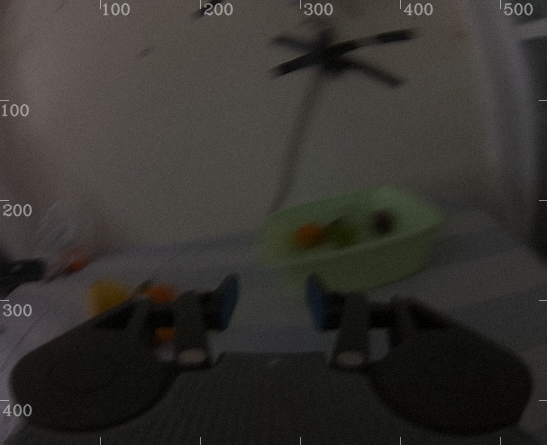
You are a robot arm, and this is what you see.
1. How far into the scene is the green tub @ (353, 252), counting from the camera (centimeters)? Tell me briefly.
Depth: 19.6 cm.
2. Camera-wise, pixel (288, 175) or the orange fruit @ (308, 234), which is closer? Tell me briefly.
It's the orange fruit @ (308, 234).
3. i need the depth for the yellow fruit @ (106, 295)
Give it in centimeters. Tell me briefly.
The depth is 25.7 cm.
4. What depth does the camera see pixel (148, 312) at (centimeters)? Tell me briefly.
7.7 cm or so.
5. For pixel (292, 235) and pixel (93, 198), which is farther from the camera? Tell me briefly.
That would be pixel (93, 198).
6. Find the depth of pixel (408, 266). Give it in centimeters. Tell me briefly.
It's 21.2 cm away.
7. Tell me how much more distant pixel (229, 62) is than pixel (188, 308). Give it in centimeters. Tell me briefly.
Something like 29.0 cm.
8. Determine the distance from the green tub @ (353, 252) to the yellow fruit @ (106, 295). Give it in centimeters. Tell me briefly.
Somewhere around 26.9 cm.
